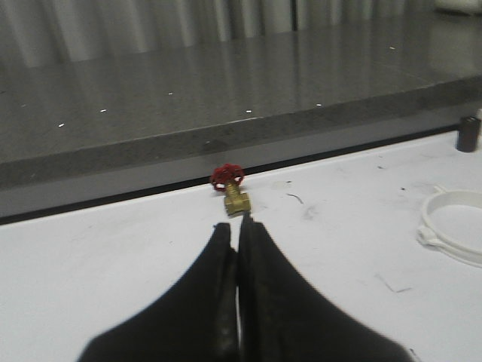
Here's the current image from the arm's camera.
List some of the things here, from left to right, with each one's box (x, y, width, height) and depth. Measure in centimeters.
brass valve with red handle: [209, 164, 42, 51], 53.7 cm
white plastic ring: [416, 186, 66, 82], 41.5 cm
black cylinder: [456, 117, 25, 35], 58.3 cm

